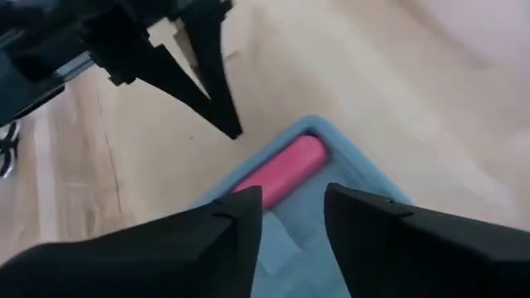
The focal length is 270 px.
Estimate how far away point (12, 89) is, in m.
0.11
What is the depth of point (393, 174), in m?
0.17
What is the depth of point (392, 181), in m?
0.17
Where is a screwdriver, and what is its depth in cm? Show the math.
Location: (281, 172)
Endpoints: (270, 158), (295, 188)
Apparent size = √((295 - 270)² + (188 - 158)²) = 39 px
True size ≈ 2.6 cm
Depth = focal length × true size / apparent size = 270 × 2.6 / 39 = 18.0 cm
